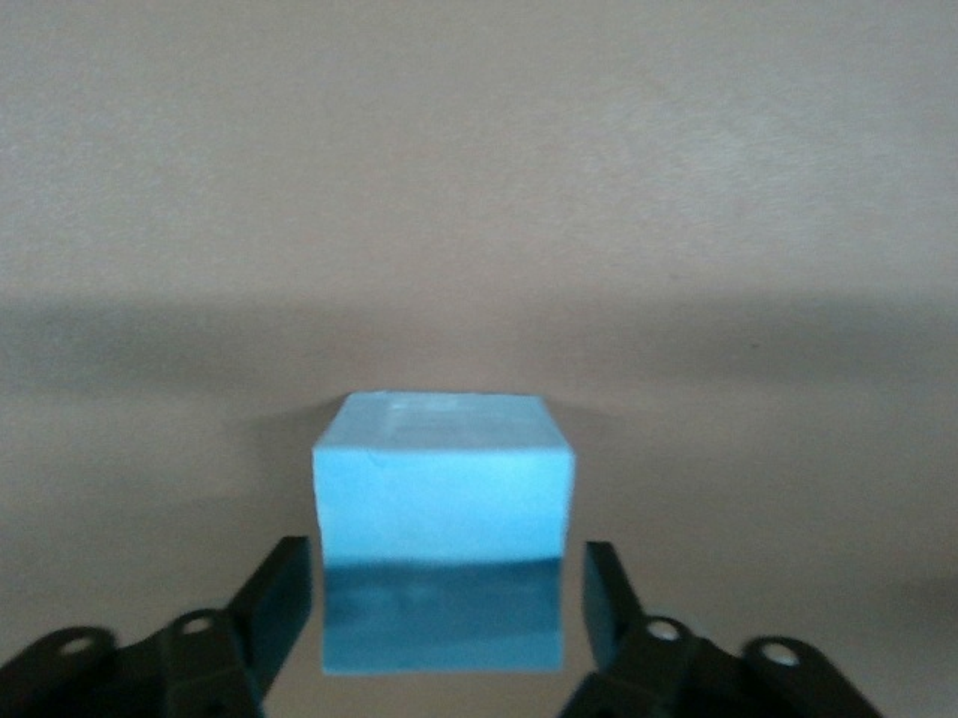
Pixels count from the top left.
Is the blue block at (443, 494) positioned less than 0.091 m from the arm's fingertips? Answer: yes
